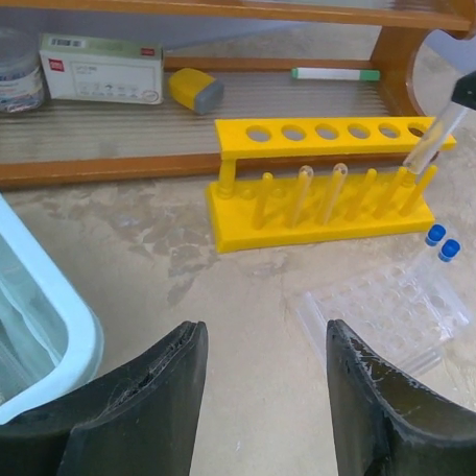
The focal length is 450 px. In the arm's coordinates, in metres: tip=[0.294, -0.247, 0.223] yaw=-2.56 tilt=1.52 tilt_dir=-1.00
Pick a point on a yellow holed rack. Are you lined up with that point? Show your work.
Yellow holed rack: pixel (390, 213)
Where the gripper would land if lowered straight down: (218, 474)
Gap right in the image ~ 0.155 m
Gap up in the image ~ 0.254 m
Image right, in the arm's axes = (cos(yaw), sin(yaw)) = (cos(-2.56), sin(-2.56)) = (-0.836, -0.549)
Image up, in the arm's axes = (-sin(yaw), cos(yaw)) = (0.549, -0.836)
Move = gap right * image right + gap up * image up = 0.155 * (-0.836, -0.549) + 0.254 * (0.549, -0.836) = (0.010, -0.297) m
Goal = tip + move = (0.294, -0.247) + (0.010, -0.297) = (0.304, -0.544) m
Length of the move = sqrt(0.010**2 + (-0.297)**2) = 0.297 m
Lined up (within 0.02 m)? 0.297 >= 0.02, so no
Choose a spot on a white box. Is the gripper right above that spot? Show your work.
White box: pixel (95, 68)
Where the gripper would land if lowered straight down: (218, 474)
Gap right in the image ~ -0.157 m
Gap up in the image ~ 0.340 m
Image right, in the arm's axes = (cos(yaw), sin(yaw)) = (cos(-2.56), sin(-2.56)) = (-0.836, -0.549)
Image up, in the arm's axes = (-sin(yaw), cos(yaw)) = (0.549, -0.836)
Move = gap right * image right + gap up * image up = -0.157 * (-0.836, -0.549) + 0.340 * (0.549, -0.836) = (0.318, -0.198) m
Goal = tip + move = (0.294, -0.247) + (0.318, -0.198) = (0.612, -0.445) m
Length of the move = sqrt(0.318**2 + (-0.198)**2) = 0.375 m
Lined up (within 0.02 m)? 0.375 >= 0.02, so no
